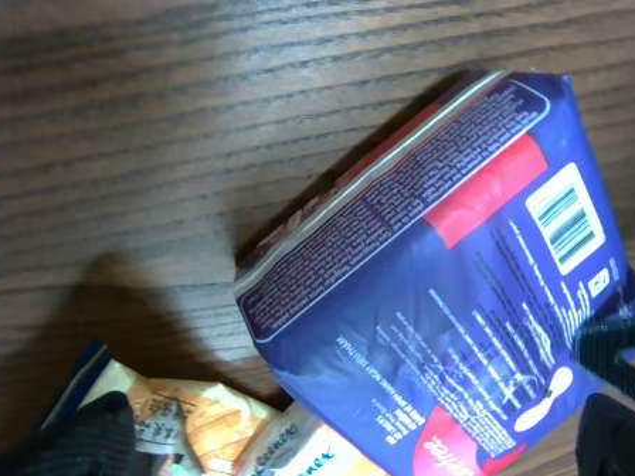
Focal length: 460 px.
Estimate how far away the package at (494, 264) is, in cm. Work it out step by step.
Real size ≈ 11.4 cm
Edges: (312, 411), (600, 179)
Size in the image = √((600 − 312)² + (411 − 179)²) = 370 px
Depth = focal length × real size / size in the image = 460 × 11.4 / 370 = 14.2 cm
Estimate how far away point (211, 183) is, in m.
0.16
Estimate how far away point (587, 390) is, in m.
0.17
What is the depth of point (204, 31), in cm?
14.0
